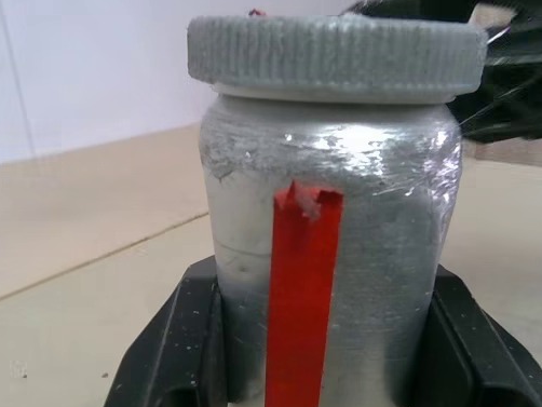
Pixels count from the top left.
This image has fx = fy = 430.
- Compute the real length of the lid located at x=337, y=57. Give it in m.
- 0.044 metres.
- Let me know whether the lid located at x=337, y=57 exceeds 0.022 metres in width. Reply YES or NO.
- NO.
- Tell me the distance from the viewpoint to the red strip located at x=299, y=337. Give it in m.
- 0.062 metres.
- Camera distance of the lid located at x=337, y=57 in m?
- 0.055 metres.
